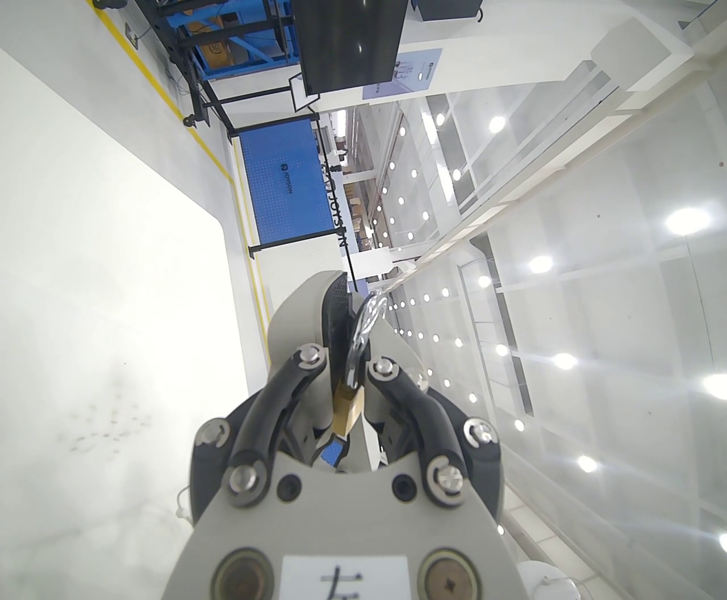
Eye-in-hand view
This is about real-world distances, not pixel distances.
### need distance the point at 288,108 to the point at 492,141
A straight line from the point at 288,108 to the point at 492,141 would be 19.4ft long.

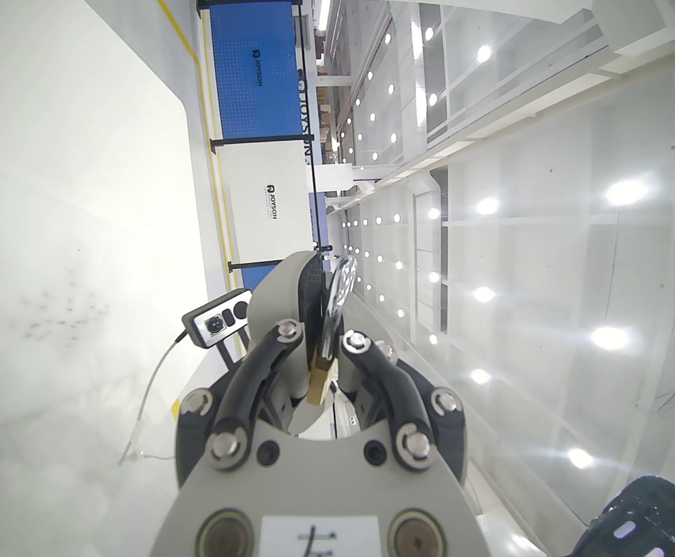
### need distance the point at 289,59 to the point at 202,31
A straight line from the point at 289,59 to the point at 202,31 would be 3.3ft long.

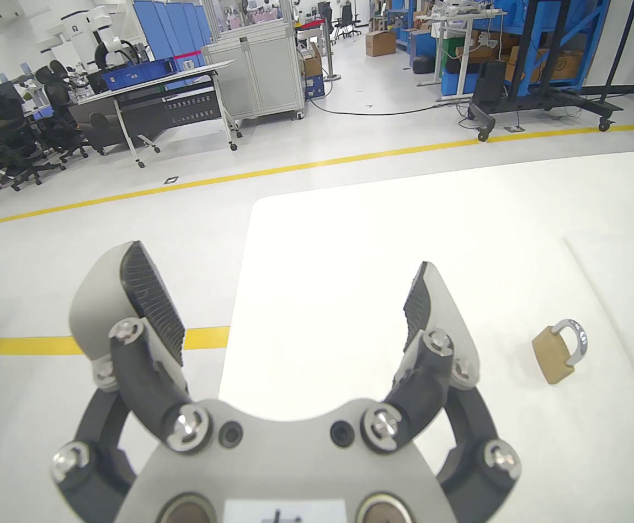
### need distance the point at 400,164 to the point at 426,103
A straight line from the point at 400,164 to the point at 426,103 would be 4.4ft long.

